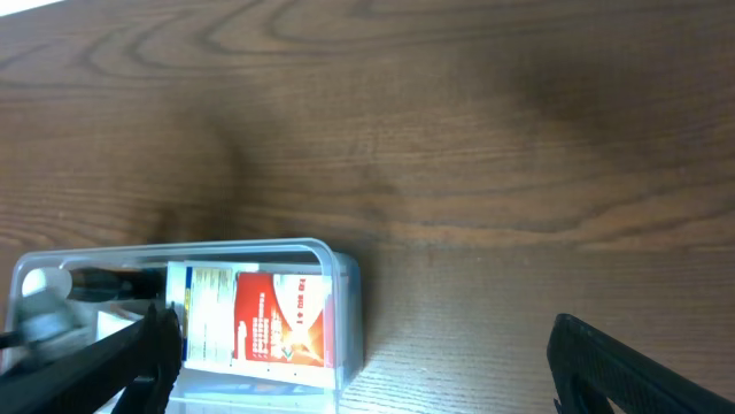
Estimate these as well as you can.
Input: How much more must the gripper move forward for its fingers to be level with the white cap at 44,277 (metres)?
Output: 0.176 m
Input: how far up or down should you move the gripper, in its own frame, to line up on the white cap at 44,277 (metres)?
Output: down: 0.107 m
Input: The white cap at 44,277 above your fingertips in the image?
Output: yes
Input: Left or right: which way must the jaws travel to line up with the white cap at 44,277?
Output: left
